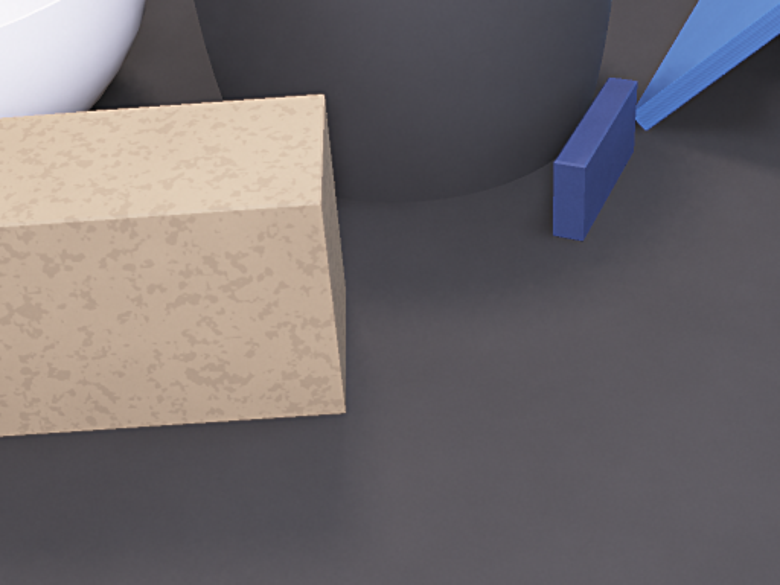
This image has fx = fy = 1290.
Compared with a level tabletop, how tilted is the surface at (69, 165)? 0°
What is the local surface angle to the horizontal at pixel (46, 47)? 83°
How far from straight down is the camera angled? 53°
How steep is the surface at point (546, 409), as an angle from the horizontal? 0°
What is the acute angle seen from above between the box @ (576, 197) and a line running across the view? 66°
